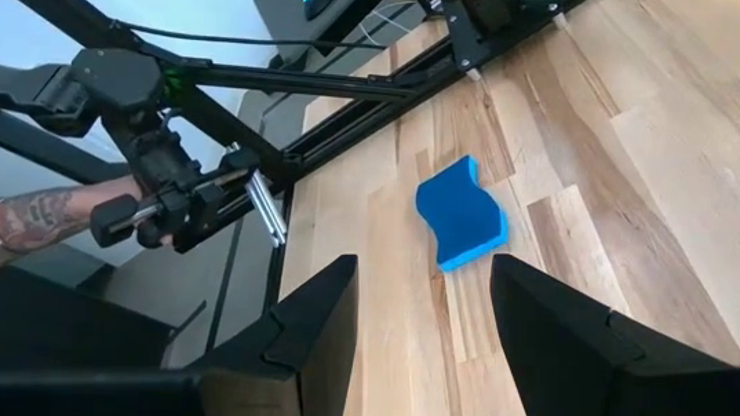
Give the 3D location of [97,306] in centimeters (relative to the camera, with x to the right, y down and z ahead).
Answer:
(-136.4, 49.2, 229.1)

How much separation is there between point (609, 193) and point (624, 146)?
0.144ft

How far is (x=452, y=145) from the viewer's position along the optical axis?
48.6 cm

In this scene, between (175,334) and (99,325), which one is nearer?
(99,325)

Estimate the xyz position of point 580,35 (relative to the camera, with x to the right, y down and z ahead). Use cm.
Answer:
(21.6, -17.7, 44.2)

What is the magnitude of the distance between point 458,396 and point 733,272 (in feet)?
0.647

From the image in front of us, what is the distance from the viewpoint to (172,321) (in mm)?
2702

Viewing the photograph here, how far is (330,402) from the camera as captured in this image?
77mm

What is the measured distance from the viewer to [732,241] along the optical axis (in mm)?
262

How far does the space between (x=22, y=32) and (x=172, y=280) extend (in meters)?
1.689

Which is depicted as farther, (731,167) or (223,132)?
(223,132)

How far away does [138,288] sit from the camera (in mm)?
3338

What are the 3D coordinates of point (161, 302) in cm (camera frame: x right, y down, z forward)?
(-134.7, 61.1, 295.8)

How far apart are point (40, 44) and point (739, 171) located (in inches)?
131.45

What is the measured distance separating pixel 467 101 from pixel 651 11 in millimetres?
195

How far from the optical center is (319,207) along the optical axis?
603 mm

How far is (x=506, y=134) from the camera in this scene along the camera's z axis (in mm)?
441

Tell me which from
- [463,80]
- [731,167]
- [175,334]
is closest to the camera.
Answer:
[731,167]

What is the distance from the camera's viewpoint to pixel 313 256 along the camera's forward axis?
1.812ft

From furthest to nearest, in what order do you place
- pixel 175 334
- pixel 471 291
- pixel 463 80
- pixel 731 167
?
pixel 175 334, pixel 463 80, pixel 471 291, pixel 731 167

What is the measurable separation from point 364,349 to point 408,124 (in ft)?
0.932

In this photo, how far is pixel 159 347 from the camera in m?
2.470

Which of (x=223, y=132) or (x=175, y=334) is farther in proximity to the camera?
(x=175, y=334)
